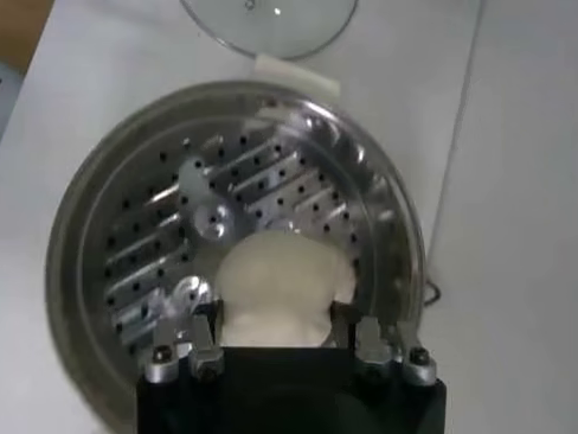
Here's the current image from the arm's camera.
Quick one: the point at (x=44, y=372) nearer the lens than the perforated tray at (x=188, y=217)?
No
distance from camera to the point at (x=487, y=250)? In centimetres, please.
62.0 cm
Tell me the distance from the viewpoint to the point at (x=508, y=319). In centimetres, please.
61.5 cm
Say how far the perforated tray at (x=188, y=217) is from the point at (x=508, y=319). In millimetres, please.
519 mm
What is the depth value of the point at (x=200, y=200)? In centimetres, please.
36.2 cm
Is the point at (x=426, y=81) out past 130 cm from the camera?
No
